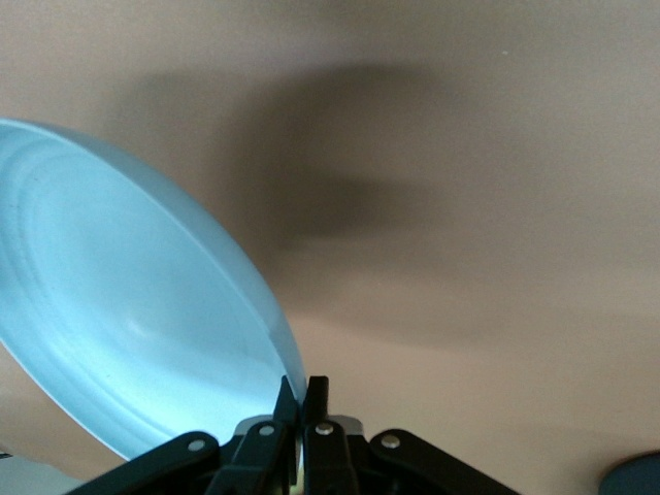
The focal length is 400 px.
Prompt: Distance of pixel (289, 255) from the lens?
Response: About 11.6 inches from the camera.

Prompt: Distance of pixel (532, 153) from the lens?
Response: About 8.2 inches from the camera.

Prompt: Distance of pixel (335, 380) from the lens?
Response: About 14.7 inches from the camera.

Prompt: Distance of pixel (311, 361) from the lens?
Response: About 14.4 inches from the camera.

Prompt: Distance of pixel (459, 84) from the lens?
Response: About 7.8 inches from the camera.

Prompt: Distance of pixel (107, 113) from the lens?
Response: About 10.4 inches from the camera.

